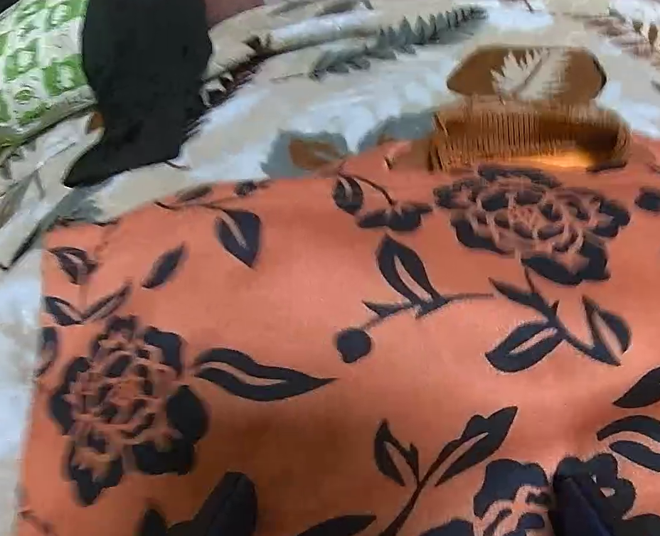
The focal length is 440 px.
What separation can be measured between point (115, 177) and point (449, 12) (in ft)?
1.094

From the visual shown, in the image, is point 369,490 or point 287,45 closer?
point 369,490

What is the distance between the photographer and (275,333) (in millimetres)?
138

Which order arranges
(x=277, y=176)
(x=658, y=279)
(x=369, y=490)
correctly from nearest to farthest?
(x=369, y=490)
(x=658, y=279)
(x=277, y=176)

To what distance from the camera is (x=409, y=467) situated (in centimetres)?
10.1

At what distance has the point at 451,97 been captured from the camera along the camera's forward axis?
0.950 feet

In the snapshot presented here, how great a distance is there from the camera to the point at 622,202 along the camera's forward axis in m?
0.154

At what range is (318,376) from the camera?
124 millimetres

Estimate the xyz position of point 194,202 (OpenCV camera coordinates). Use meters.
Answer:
(-0.060, -0.031, 0.188)

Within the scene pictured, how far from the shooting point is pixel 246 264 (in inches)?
6.32

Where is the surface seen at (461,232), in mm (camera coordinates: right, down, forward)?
(46, -13, 151)

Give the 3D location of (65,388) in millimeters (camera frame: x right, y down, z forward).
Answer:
(-112, 42, 152)

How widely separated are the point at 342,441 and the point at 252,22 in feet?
1.502

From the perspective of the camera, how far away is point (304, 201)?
7.00 inches

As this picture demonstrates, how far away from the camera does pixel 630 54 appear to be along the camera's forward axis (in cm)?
32.1

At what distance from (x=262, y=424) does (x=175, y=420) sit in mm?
33

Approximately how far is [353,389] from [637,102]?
316 millimetres

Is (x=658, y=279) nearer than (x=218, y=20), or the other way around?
(x=658, y=279)

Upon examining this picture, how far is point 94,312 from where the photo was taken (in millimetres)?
171

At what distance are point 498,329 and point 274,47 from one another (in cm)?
37.0

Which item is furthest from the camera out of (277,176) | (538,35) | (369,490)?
(538,35)

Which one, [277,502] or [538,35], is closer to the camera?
[277,502]

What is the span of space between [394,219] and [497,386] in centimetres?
7.6
